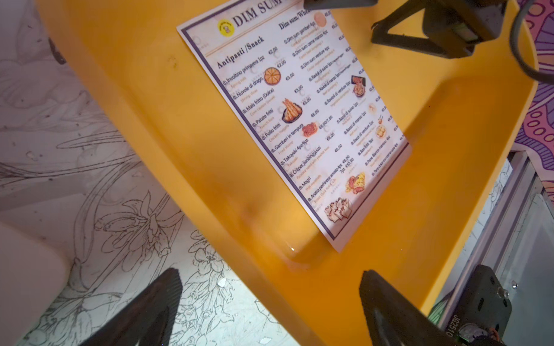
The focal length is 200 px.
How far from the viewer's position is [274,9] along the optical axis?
175 millimetres

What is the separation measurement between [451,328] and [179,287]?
0.980ft

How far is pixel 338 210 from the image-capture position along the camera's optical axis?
0.19 meters

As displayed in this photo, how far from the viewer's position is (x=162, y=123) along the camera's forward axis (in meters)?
0.14

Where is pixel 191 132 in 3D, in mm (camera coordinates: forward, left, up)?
(146, 62, 27)

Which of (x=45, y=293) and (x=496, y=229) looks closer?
(x=45, y=293)

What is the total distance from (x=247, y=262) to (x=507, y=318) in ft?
1.25

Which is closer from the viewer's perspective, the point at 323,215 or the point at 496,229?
the point at 323,215

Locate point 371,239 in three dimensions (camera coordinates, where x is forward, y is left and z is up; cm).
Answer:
(17.6, -8.0, -5.3)

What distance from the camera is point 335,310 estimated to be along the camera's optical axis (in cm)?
13.8

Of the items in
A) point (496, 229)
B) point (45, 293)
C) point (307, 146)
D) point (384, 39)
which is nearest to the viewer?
point (45, 293)

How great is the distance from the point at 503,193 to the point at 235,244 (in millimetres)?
405

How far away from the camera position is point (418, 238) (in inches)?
6.05

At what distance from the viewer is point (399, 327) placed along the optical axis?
0.07 m

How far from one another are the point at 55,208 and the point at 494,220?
0.46m

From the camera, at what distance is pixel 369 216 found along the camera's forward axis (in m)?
0.20

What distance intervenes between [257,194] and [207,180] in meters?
0.04

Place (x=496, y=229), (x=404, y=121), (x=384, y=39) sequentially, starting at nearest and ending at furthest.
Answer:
(x=384, y=39) → (x=404, y=121) → (x=496, y=229)

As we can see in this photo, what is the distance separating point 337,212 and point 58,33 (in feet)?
0.65

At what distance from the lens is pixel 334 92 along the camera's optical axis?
194mm

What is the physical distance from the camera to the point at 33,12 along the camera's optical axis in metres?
0.12

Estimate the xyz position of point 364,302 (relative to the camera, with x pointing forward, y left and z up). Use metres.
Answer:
(0.095, -0.040, -0.055)

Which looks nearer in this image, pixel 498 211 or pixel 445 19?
pixel 445 19
